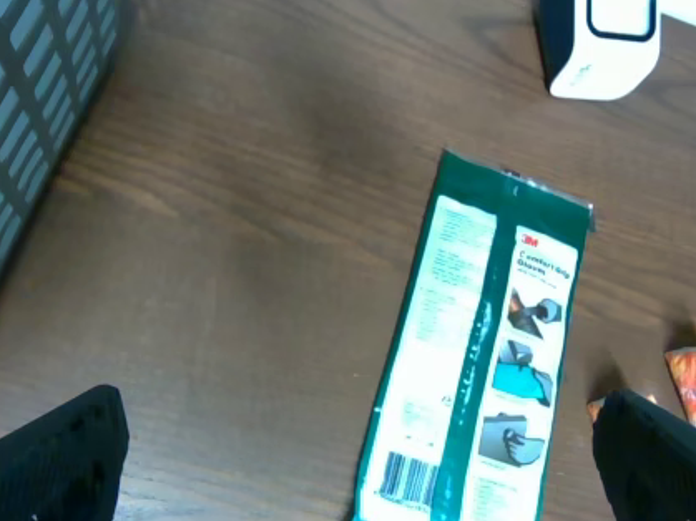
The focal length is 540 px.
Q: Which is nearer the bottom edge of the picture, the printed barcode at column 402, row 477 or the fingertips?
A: The printed barcode at column 402, row 477 is closer to the bottom edge than the fingertips.
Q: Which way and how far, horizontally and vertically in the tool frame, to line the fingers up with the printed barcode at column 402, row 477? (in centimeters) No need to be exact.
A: Move the gripper 3 centimeters right and 24 centimeters down.
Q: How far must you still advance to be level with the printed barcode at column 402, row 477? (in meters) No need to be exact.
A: 0.18 meters ahead.
